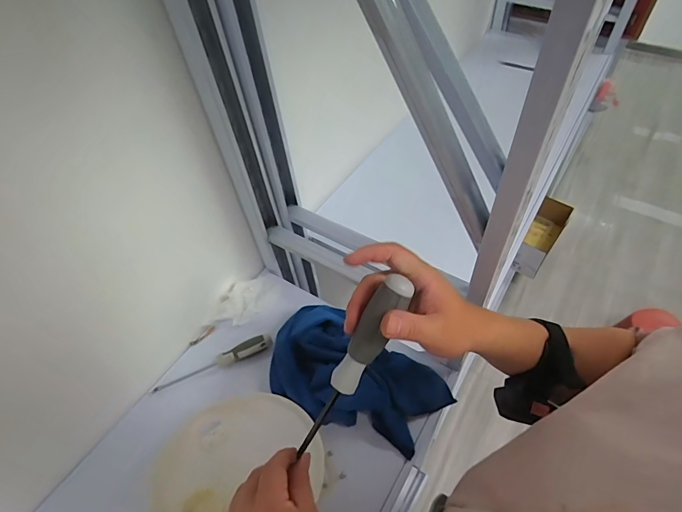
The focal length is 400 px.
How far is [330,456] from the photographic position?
1.861 feet

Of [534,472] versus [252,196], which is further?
[252,196]

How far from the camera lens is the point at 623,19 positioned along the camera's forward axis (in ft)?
3.82

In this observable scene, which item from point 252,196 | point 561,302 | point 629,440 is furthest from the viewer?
point 561,302

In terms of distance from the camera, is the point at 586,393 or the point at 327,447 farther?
the point at 327,447

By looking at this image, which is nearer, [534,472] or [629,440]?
[629,440]

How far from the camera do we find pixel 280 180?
2.246 ft

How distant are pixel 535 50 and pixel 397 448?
130.2 centimetres

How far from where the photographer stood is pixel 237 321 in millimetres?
715

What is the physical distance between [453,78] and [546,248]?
1690 millimetres

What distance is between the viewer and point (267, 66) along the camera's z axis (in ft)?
1.76

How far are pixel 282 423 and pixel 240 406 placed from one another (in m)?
0.07

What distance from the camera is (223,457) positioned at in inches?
21.93

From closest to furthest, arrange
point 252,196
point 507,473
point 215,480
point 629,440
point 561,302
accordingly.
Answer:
1. point 629,440
2. point 507,473
3. point 215,480
4. point 252,196
5. point 561,302

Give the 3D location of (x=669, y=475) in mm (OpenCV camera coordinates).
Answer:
(167, 112, 190)

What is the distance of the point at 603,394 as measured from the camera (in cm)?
26.6

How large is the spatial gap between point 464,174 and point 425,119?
0.07 m

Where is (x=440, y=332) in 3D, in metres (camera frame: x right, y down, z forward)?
(0.083, 0.064, 0.326)

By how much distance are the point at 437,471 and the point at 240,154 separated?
3.988ft

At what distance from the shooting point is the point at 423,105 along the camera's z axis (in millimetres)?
345

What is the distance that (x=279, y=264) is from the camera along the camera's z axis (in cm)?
80.2

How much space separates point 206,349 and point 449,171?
51.3 centimetres

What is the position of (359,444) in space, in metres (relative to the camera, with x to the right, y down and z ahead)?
(0.028, 0.274, 0.575)
